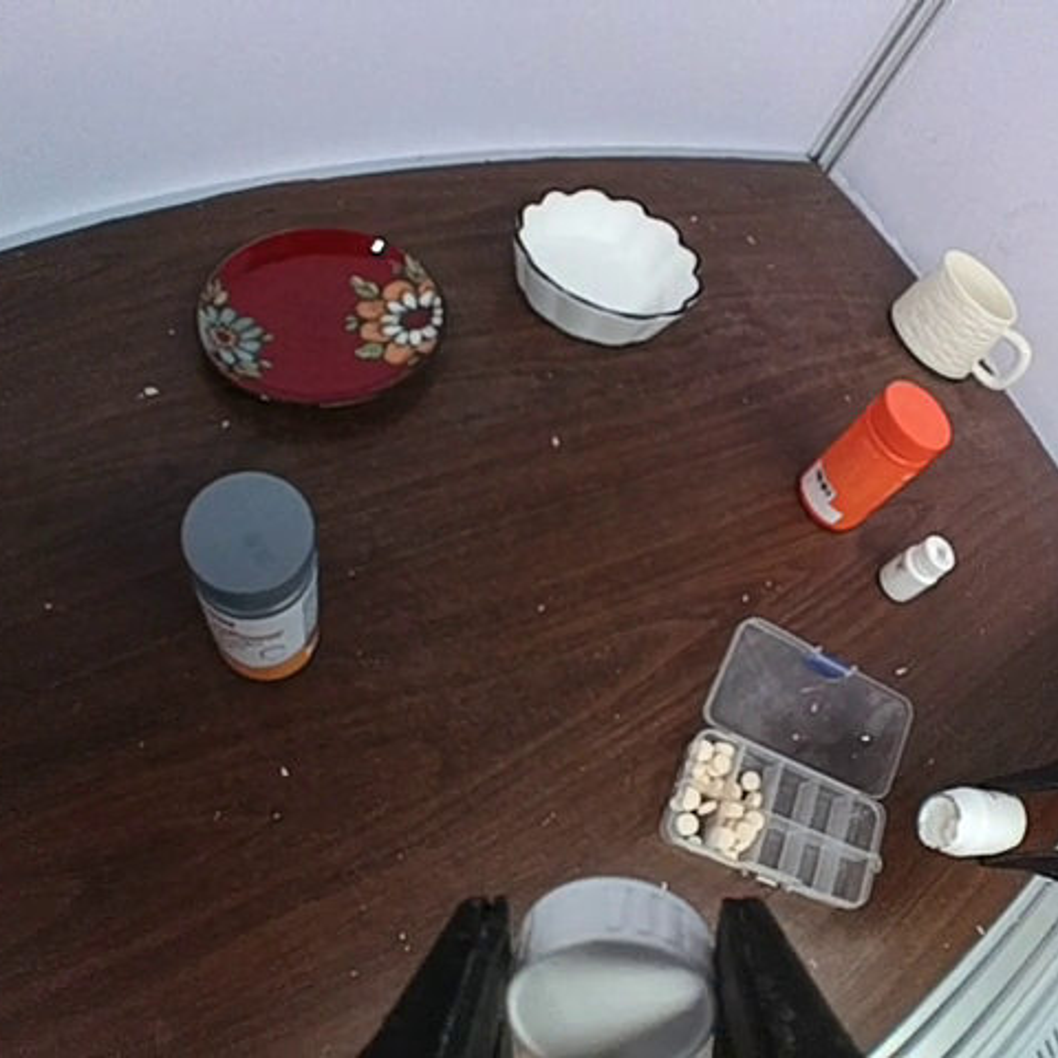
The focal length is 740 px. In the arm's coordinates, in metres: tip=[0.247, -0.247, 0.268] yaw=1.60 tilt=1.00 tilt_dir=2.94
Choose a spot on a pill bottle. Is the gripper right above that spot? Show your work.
Pill bottle: pixel (247, 527)
Going straight down, the gripper lands at: (613, 935)
Offset right in the image: about -0.092 m
Offset up in the image: about 0.135 m
Image right, in the arm's axes = (cos(yaw), sin(yaw)) = (cos(1.60), sin(1.60)) = (-0.029, 1.000)
Image up, in the arm's axes = (-sin(yaw), cos(yaw)) = (-1.000, -0.029)
Move = offset right * image right + offset up * image up = -0.092 * (-0.029, 1.000) + 0.135 * (-1.000, -0.029) = (-0.132, -0.096) m
New position = tip + move = (0.247, -0.247) + (-0.132, -0.096) = (0.115, -0.343) m
Length of the move = sqrt((-0.132)^2 + (-0.096)^2) = 0.163 m
Lined up (within 0.02 m)? 0.163 >= 0.02, so no
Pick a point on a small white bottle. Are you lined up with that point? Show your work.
Small white bottle: pixel (929, 560)
Going straight down, the gripper lands at: (613, 935)
Offset right in the image: about 0.294 m
Offset up in the image: about 0.228 m
Image right, in the arm's axes = (cos(yaw), sin(yaw)) = (cos(1.60), sin(1.60)) = (-0.029, 1.000)
Image up, in the arm's axes = (-sin(yaw), cos(yaw)) = (-1.000, -0.029)
Move = offset right * image right + offset up * image up = 0.294 * (-0.029, 1.000) + 0.228 * (-1.000, -0.029) = (-0.237, 0.287) m
New position = tip + move = (0.247, -0.247) + (-0.237, 0.287) = (0.010, 0.040) m
Length of the move = sqrt((-0.237)^2 + 0.287^2) = 0.372 m
Lined up (within 0.02 m)? 0.372 >= 0.02, so no
